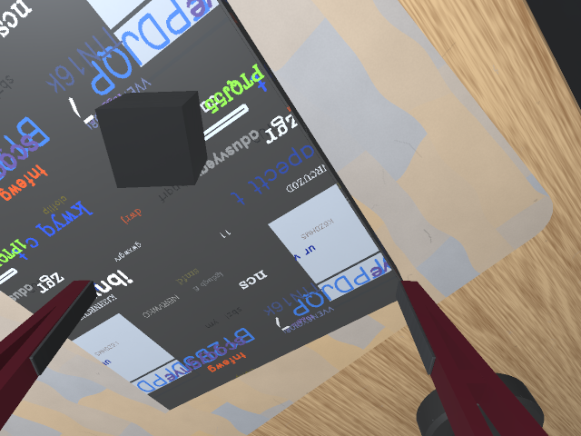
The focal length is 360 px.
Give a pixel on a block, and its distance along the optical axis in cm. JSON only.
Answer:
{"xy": [153, 138], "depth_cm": 11.9}

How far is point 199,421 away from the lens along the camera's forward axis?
28.2 centimetres

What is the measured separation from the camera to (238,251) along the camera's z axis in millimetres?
175

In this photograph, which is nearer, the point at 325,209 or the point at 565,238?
the point at 325,209

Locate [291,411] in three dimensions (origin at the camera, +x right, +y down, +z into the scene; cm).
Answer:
(0.1, 15.2, 28.2)

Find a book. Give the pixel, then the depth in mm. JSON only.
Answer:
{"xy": [182, 248], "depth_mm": 173}

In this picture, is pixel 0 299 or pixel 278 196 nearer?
pixel 278 196

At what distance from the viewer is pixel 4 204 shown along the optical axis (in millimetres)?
158

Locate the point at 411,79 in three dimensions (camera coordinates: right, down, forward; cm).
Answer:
(5.5, -6.3, 16.2)

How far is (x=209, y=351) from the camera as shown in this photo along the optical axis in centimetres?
20.8

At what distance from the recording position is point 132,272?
7.02 inches

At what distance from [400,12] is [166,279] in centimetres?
16.2

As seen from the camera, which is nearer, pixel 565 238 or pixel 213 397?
pixel 565 238

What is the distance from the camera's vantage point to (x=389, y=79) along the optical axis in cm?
16.2

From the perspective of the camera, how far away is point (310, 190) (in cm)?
16.0

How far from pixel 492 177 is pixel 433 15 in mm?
87

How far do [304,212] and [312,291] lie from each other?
0.048m

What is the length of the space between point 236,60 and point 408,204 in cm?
11.6

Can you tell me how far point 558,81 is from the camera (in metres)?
0.166
